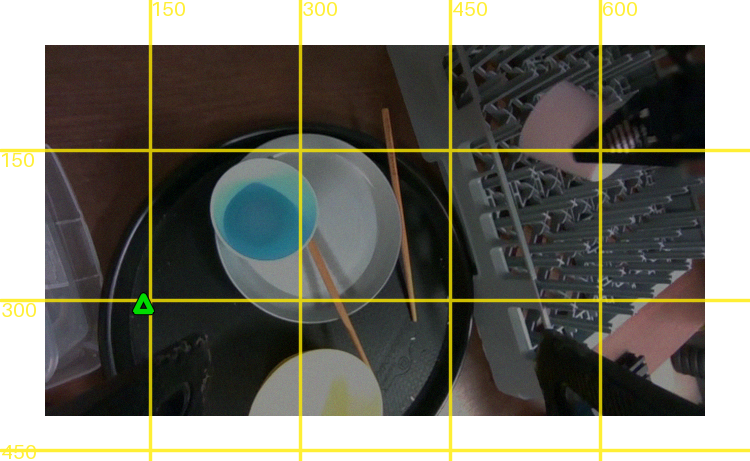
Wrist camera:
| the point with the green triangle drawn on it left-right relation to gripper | Left. |
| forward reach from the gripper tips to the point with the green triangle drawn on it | 15.3cm. |
